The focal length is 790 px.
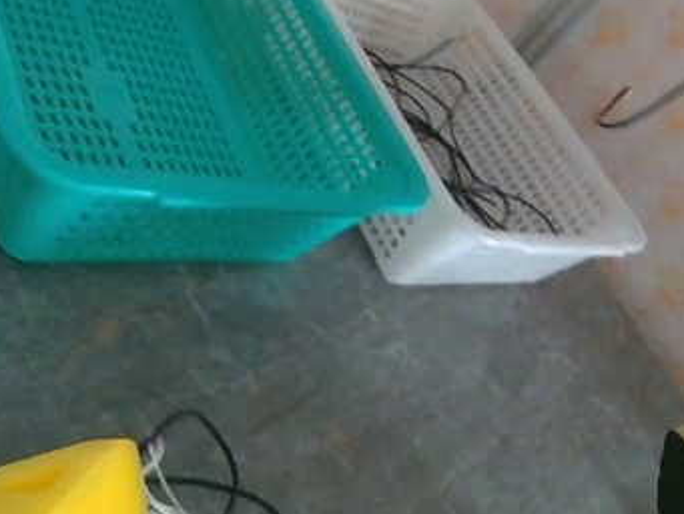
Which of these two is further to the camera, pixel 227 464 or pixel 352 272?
pixel 352 272

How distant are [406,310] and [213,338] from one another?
17.1 cm

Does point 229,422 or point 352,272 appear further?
point 352,272

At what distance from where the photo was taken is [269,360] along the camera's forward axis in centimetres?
47.8

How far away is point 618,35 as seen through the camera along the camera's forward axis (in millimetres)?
870

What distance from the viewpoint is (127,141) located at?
1.698ft

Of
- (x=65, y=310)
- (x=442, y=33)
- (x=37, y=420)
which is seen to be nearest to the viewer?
(x=37, y=420)

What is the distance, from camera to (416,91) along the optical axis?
79.9 centimetres

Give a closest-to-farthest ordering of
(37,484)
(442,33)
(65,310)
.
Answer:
(37,484)
(65,310)
(442,33)

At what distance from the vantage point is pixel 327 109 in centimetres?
54.7

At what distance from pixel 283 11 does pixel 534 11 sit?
1.458 ft

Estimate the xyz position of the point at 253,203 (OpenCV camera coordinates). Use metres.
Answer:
(-0.043, -0.027, 0.389)

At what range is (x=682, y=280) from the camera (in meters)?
0.81

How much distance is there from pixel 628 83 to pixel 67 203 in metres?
0.69

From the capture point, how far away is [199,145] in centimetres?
55.9

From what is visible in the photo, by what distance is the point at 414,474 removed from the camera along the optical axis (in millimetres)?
489

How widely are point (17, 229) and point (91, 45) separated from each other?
0.710 ft

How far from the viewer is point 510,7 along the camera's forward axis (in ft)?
2.94

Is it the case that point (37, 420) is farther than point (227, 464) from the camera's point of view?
No

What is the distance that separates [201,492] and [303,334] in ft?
0.44

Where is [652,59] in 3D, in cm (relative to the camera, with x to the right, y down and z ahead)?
(34.6, -21.9, 83.8)

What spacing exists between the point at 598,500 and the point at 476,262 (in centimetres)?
19.5

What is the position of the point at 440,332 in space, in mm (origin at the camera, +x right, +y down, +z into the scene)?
(74, 55, 592)
